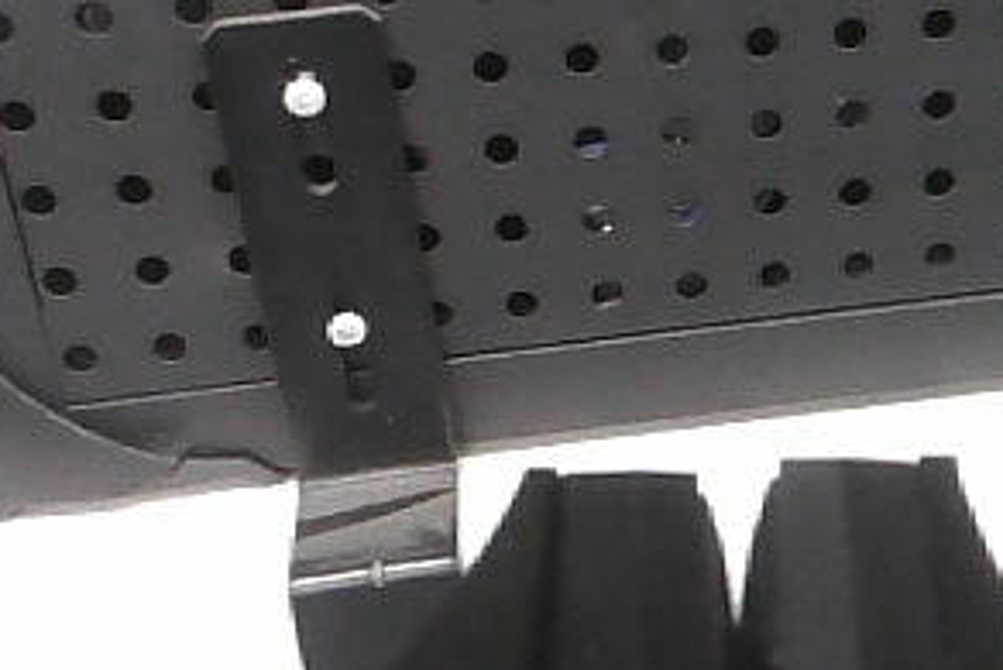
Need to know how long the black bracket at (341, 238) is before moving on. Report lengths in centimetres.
Around 10.1 cm
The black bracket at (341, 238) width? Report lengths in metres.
Around 0.031 m
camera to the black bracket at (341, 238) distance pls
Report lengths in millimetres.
Around 304 mm
